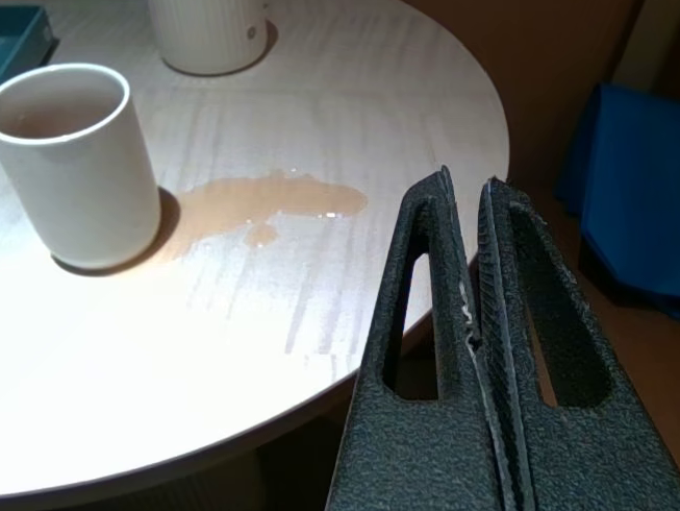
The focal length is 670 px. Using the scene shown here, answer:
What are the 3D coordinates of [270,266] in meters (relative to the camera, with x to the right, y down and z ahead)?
(-0.041, 0.006, 0.409)

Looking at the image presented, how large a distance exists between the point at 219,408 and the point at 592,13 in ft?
2.20

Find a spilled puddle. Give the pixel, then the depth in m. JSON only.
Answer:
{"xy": [262, 199], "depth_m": 0.453}

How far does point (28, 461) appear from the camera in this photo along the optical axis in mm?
330

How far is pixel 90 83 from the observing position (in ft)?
1.27

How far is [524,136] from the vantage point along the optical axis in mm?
909

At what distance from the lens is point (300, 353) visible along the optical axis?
362mm

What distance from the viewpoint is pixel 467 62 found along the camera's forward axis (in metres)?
0.57

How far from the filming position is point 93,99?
0.39 metres

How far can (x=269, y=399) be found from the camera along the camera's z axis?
1.125 feet

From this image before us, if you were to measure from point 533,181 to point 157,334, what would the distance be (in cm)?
72.8

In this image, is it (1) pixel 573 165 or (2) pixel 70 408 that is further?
(1) pixel 573 165

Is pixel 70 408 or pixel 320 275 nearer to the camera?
pixel 70 408

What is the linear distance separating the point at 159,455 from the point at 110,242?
0.13m

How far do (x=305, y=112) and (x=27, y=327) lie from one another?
24.8 centimetres

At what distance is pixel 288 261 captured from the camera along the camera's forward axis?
1.346 ft

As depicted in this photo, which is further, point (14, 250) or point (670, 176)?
point (670, 176)

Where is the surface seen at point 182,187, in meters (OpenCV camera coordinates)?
(-0.105, -0.047, 0.466)
